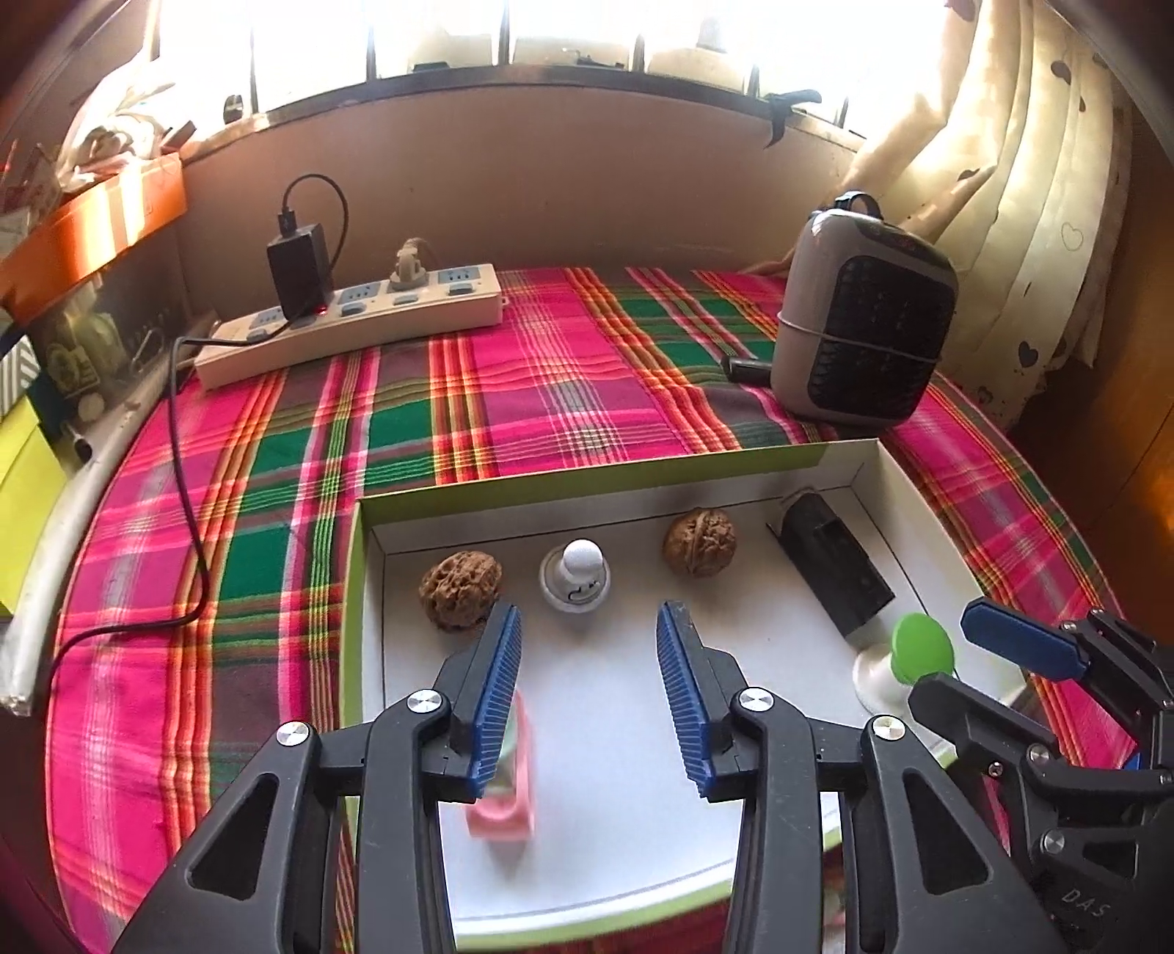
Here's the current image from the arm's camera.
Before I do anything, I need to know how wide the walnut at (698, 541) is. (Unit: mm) 28 mm
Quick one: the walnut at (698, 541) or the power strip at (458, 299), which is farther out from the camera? The power strip
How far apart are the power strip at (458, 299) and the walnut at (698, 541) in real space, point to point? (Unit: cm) 24.0 cm
